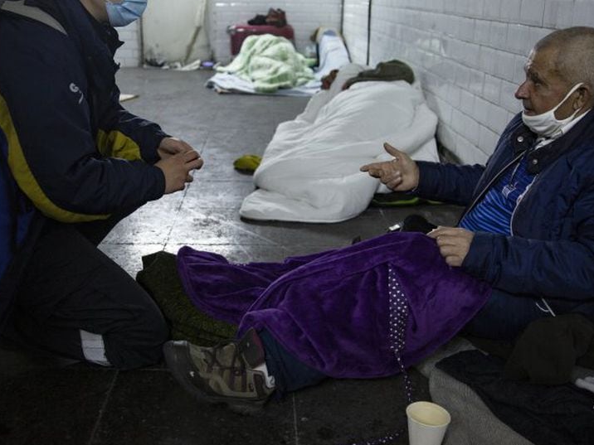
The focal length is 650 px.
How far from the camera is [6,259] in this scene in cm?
183

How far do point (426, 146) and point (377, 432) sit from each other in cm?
273

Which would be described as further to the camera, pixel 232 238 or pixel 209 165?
pixel 209 165

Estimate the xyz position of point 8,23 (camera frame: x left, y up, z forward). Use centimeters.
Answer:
(80, 55, 177)

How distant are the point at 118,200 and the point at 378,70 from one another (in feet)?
12.4

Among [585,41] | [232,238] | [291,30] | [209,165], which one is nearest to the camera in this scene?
[585,41]

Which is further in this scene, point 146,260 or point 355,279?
point 146,260

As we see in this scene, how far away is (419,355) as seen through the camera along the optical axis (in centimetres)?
200

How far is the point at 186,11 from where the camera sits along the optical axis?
1059cm

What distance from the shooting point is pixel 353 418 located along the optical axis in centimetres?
192

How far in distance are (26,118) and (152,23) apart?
9.47 m

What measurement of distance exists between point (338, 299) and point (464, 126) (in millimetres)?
2551

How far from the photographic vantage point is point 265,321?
1887 millimetres

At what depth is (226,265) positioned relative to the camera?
236 cm

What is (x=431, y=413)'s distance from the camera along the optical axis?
1.73 metres

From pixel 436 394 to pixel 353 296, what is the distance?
0.41m

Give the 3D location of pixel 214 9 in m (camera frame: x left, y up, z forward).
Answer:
(1.35, 3.46, 10.56)

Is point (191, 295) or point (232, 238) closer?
point (191, 295)

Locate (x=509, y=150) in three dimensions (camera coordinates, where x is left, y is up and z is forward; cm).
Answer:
(-69, 23, 216)

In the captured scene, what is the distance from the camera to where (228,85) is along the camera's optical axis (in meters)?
8.16

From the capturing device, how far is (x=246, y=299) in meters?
2.24

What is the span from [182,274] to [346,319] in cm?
65

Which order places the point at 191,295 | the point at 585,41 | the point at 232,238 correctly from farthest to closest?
the point at 232,238 → the point at 191,295 → the point at 585,41
